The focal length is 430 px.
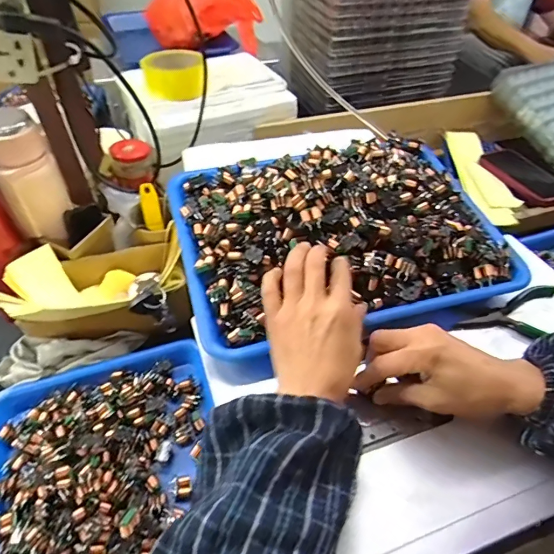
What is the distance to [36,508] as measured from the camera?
1.277ft

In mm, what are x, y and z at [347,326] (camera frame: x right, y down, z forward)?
(54, 38, 325)

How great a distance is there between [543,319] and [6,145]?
2.062 feet

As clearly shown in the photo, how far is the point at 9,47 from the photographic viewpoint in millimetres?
477

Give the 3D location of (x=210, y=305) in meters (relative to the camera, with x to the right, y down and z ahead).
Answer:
(-0.060, 0.026, 0.385)

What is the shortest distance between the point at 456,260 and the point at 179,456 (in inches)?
13.78

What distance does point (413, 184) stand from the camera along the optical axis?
1.420 feet

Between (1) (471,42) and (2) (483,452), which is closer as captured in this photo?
(2) (483,452)

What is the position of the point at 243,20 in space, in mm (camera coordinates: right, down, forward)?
(-75, -571, 948)

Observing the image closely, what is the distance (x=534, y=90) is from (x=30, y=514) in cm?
103.7

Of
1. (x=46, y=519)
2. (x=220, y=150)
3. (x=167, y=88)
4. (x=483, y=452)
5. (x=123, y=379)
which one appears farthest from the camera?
(x=167, y=88)

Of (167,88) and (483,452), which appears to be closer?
(483,452)

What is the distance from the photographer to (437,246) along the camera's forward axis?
16.76 inches

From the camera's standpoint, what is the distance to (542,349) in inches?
12.83

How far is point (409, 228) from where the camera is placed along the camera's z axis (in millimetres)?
406

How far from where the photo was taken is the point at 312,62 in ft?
3.054

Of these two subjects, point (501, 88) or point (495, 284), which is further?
point (501, 88)

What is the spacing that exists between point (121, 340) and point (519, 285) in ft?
1.501

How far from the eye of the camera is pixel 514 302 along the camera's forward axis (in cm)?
42.7

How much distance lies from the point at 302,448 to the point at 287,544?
0.164 ft

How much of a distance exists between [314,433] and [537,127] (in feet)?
2.666

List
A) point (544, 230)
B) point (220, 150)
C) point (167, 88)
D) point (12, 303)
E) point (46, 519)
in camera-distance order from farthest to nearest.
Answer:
1. point (167, 88)
2. point (544, 230)
3. point (220, 150)
4. point (12, 303)
5. point (46, 519)

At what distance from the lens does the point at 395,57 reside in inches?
36.14
